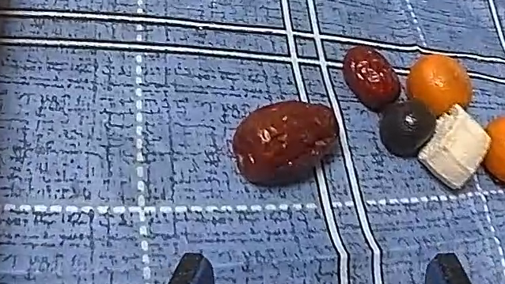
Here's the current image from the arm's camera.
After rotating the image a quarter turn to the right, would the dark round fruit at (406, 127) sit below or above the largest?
Below
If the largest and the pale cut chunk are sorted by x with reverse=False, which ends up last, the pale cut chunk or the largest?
The pale cut chunk
